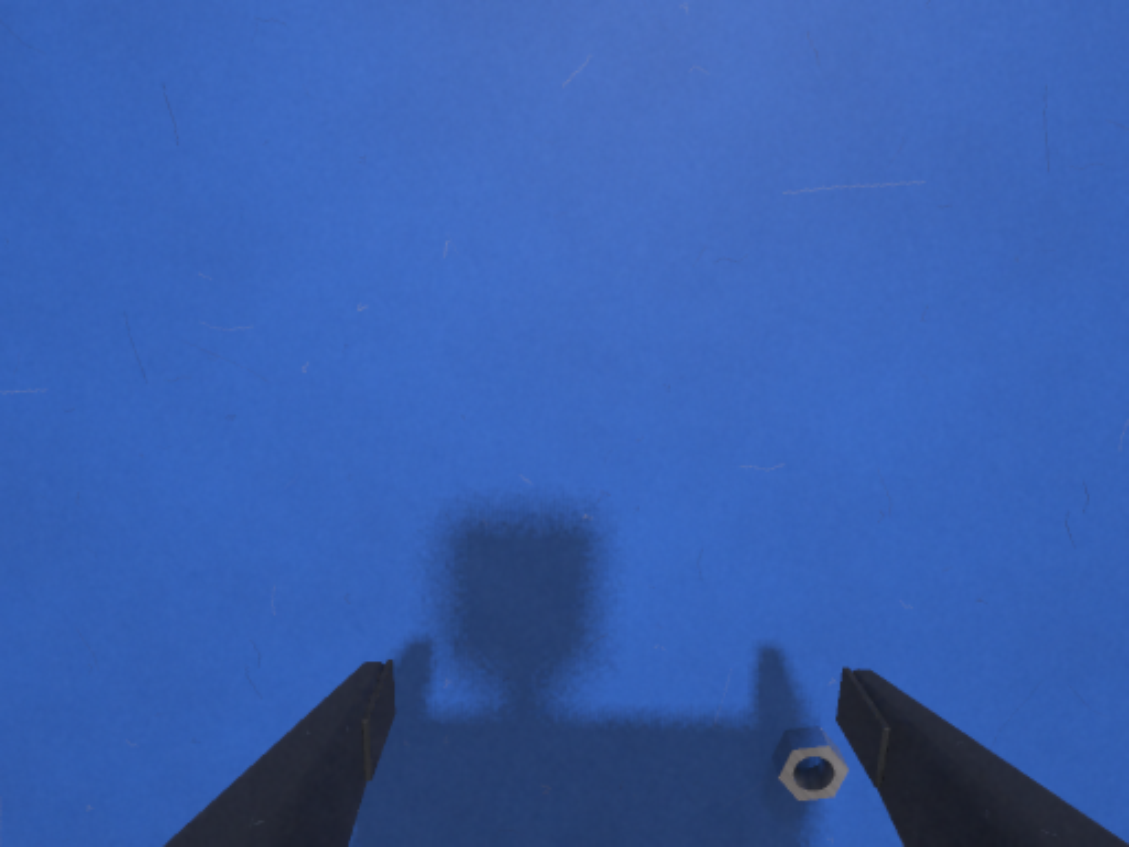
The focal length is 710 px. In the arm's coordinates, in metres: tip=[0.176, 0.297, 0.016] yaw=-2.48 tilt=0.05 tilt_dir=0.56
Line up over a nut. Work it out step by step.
Nut: pixel (816, 775)
Spot straight below the gripper: (612, 571)
Gap right in the image ≈ 0.046 m
Gap up in the image ≈ -0.046 m
Image right, in the arm's axes = (cos(yaw), sin(yaw)) = (cos(-2.48), sin(-2.48)) = (-0.789, -0.614)
Image up, in the arm's axes = (-sin(yaw), cos(yaw)) = (0.614, -0.789)
Move = gap right × image right + gap up × image up = 0.046 × (-0.789, -0.614) + (-0.046) × (0.614, -0.789) = (-0.065, 0.008) m
Goal = tip + move = (0.176, 0.297) + (-0.065, 0.008) = (0.111, 0.305) m
Distance to move = √((-0.065)² + 0.008²) = 0.065 m
Lined up to begin with (within 0.02 m)? 0.065 ≥ 0.02, so no
